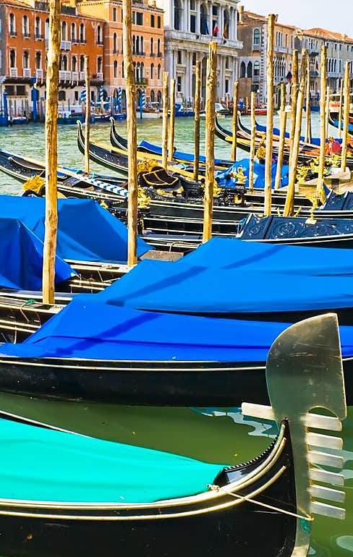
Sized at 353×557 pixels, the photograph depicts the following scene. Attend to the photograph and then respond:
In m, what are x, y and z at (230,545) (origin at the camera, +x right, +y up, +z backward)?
(0.16, -0.78, -2.61)

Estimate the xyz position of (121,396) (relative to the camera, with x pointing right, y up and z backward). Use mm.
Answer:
(-267, -567, -4286)

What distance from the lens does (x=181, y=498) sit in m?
2.58

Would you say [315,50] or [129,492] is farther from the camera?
[315,50]

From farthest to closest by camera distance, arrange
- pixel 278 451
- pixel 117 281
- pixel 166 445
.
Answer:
pixel 117 281
pixel 166 445
pixel 278 451

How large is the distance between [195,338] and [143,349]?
254 mm

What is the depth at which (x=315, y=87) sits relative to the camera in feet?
165

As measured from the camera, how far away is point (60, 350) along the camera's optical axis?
170 inches

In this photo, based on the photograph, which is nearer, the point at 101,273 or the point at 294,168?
the point at 101,273

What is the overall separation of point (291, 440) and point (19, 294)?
10.1ft

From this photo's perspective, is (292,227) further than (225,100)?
No

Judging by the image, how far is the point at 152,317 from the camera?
4387mm

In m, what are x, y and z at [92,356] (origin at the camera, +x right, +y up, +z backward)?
(-0.40, -0.37, -4.28)

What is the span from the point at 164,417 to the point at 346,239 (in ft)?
9.86

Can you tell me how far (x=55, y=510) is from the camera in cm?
265

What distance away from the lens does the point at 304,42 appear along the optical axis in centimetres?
5232

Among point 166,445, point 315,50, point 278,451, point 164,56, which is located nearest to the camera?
point 278,451

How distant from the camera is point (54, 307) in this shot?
16.5ft

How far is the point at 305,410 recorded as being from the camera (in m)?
2.52

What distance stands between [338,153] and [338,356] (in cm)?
1299

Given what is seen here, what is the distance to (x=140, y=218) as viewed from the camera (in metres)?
8.63

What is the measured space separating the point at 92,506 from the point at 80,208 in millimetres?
4233

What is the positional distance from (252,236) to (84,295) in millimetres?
2518
